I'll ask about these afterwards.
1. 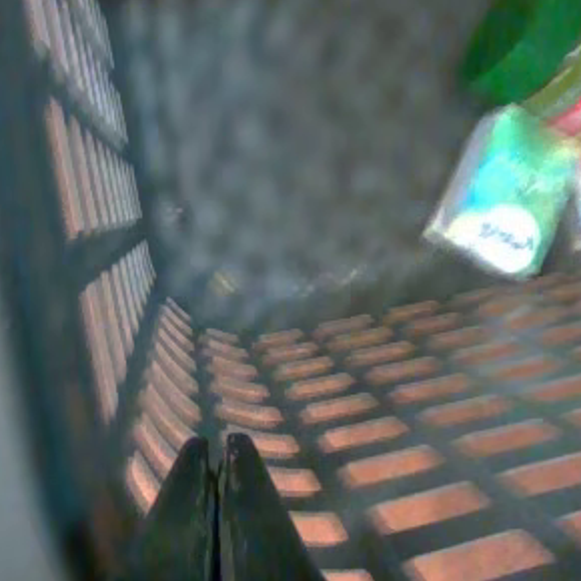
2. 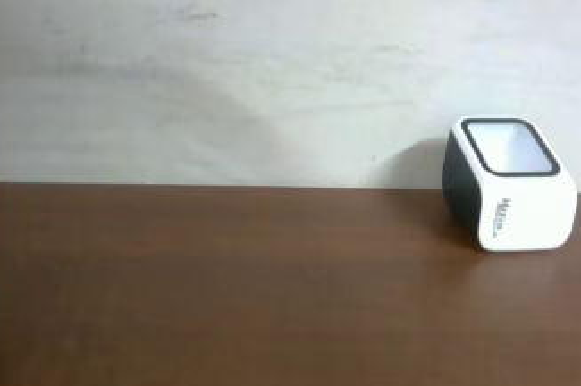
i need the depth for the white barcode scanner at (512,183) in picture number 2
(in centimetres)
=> 50.1 cm.
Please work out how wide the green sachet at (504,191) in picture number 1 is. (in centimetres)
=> 5.8 cm.
